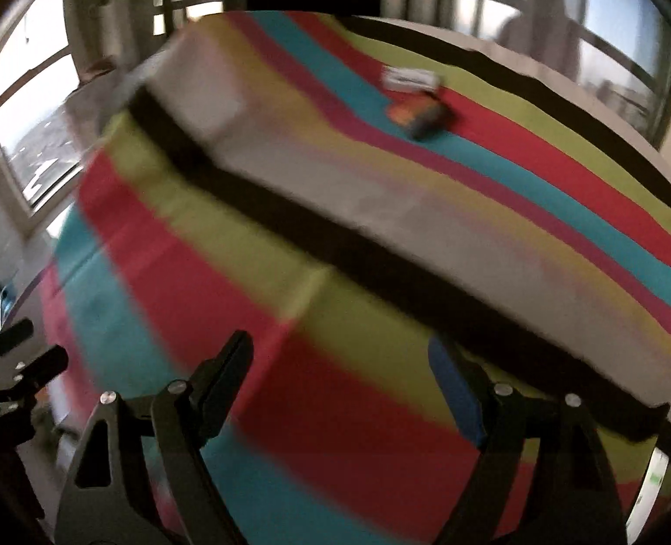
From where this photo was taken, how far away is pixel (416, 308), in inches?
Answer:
roughly 6.6 in
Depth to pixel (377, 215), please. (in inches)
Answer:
roughly 8.7 in
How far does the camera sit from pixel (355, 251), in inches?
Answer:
roughly 7.7 in
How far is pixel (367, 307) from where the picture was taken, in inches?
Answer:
roughly 6.6 in
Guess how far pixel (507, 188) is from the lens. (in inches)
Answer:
roughly 10.2 in
